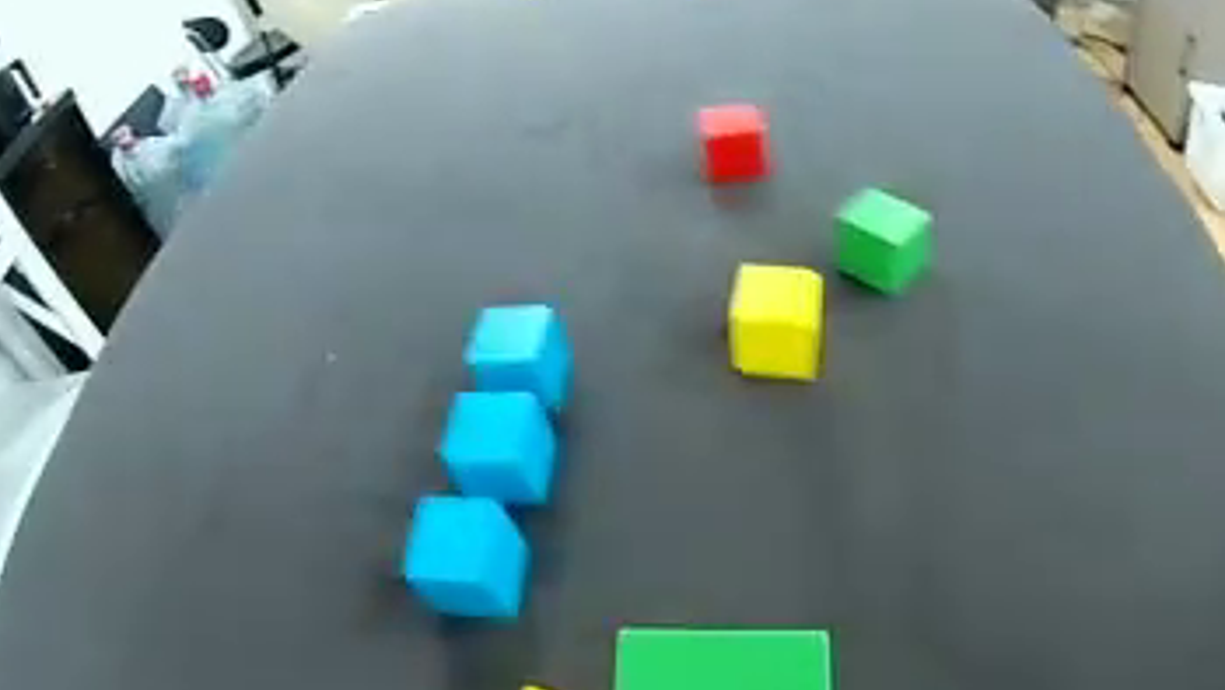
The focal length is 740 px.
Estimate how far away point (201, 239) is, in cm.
41.6
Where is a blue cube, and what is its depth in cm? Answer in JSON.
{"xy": [463, 544], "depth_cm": 22.4}
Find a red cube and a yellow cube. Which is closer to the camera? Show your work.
Red cube: pixel (729, 124), depth ≈ 35.4 cm
Yellow cube: pixel (775, 316), depth ≈ 27.1 cm
Depths: 27.1 < 35.4
Closer: yellow cube
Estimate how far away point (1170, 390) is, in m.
0.27
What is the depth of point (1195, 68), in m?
1.44
